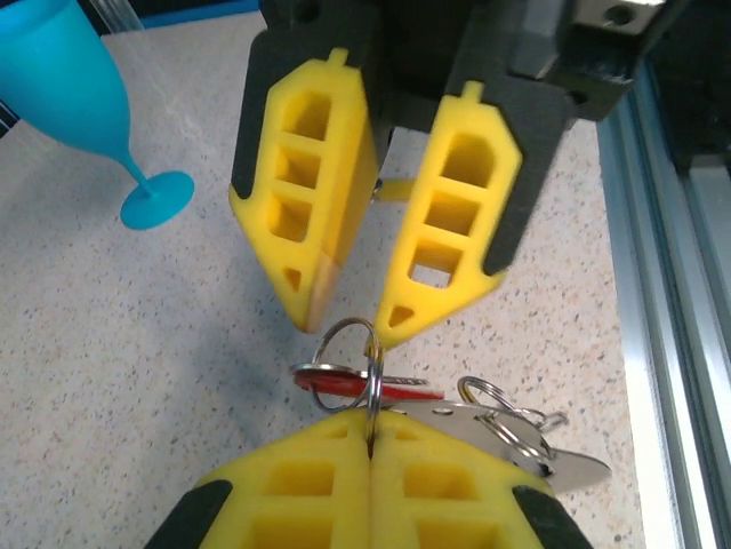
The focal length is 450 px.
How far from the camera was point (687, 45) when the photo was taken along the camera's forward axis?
1.054 feet

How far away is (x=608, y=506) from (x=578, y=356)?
0.075 metres

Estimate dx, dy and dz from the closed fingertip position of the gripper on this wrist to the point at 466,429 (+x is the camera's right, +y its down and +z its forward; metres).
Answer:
(0.022, 0.002, 0.009)

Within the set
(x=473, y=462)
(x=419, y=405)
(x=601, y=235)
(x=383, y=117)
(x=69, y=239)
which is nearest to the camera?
(x=473, y=462)

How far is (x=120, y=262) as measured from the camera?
0.382 m

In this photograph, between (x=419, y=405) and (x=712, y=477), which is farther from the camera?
(x=712, y=477)

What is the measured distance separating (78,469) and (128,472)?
0.038 meters

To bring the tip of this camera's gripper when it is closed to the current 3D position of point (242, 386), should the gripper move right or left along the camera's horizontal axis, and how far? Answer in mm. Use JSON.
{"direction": "left", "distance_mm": 80}

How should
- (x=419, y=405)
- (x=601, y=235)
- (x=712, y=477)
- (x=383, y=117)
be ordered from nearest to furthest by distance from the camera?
(x=419, y=405), (x=383, y=117), (x=712, y=477), (x=601, y=235)

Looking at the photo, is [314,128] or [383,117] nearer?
[314,128]

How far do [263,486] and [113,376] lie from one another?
0.299 m

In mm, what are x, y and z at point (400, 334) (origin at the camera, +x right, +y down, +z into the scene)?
(8, 14, 103)

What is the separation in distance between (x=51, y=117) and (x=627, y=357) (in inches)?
15.86

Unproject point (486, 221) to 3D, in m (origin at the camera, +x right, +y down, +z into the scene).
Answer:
(0.026, -0.011, 0.095)

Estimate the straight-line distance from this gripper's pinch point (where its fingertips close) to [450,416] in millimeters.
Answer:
22

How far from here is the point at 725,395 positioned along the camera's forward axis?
0.723 feet

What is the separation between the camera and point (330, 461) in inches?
2.79

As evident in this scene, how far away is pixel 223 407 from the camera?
0.279 meters

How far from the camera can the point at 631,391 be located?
233 millimetres

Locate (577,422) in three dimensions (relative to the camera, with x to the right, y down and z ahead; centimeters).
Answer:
(10.9, 7.6, 22.7)

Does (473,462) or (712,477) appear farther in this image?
(712,477)

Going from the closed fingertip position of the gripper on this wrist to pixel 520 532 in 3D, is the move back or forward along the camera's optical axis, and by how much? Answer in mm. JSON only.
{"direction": "back", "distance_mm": 39}

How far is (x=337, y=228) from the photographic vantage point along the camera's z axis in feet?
0.371

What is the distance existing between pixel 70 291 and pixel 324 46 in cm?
37.3

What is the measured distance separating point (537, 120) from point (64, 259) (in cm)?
44.0

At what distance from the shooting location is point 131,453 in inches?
10.79

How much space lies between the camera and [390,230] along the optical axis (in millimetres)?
333
